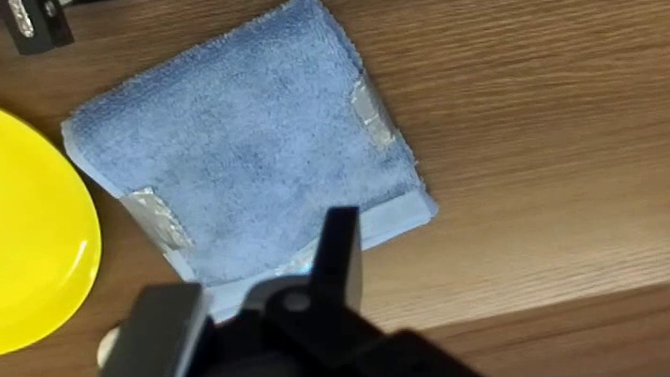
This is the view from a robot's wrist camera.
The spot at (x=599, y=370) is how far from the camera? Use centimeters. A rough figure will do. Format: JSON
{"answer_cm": 53}

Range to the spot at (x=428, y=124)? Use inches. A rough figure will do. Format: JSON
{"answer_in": 17}

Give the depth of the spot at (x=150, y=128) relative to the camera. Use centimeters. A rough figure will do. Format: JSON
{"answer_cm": 39}

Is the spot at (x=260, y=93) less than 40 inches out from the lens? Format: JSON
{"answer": true}

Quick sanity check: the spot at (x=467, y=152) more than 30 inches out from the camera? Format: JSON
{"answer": false}

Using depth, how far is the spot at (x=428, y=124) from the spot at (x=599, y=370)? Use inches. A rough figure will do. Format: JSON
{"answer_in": 10}

